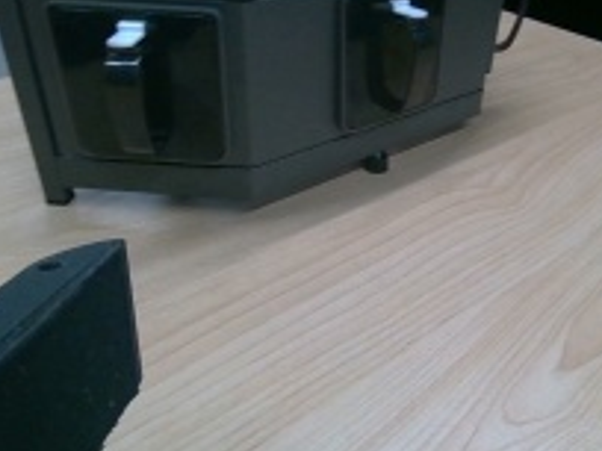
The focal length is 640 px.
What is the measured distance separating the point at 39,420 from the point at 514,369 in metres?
0.28

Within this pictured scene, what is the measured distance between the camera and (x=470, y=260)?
396 millimetres

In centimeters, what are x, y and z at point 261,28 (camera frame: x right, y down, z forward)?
(-2.1, -11.1, 36.4)

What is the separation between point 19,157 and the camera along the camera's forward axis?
19.78 inches

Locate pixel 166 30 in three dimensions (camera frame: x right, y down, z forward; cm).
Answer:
(-7.3, -10.7, 36.2)

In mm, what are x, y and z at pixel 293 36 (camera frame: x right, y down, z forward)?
(-4, -111, 380)

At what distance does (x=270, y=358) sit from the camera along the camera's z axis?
0.33 metres

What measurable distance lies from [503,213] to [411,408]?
199 mm

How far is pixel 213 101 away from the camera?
38.3 cm

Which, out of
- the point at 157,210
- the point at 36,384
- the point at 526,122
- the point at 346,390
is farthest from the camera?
the point at 526,122

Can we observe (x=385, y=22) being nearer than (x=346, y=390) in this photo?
No

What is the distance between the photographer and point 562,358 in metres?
0.32

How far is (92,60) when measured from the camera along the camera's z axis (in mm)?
377

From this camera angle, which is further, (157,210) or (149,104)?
(157,210)

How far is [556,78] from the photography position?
0.70 meters

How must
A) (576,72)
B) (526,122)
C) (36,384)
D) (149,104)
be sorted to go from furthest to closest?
(576,72) → (526,122) → (149,104) → (36,384)

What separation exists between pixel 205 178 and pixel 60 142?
0.09 m

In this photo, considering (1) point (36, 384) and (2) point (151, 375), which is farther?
(2) point (151, 375)

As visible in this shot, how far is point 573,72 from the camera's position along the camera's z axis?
28.52 inches

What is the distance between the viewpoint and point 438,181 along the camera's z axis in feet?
1.60

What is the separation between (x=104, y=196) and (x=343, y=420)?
250mm

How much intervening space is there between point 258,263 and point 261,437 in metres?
0.13

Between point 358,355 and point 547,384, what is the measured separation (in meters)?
0.10
